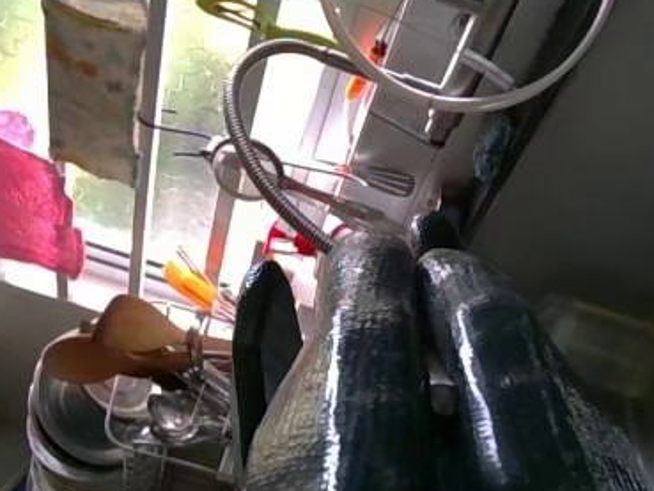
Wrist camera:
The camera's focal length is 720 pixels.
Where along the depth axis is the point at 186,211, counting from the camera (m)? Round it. 0.90 meters.
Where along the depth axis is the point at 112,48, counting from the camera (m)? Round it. 0.71 meters.
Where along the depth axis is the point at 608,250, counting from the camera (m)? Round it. 0.67 meters.
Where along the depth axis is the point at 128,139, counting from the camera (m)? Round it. 0.79 meters.
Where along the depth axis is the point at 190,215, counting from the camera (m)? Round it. 0.90 meters.
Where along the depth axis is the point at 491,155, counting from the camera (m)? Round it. 0.63 meters.
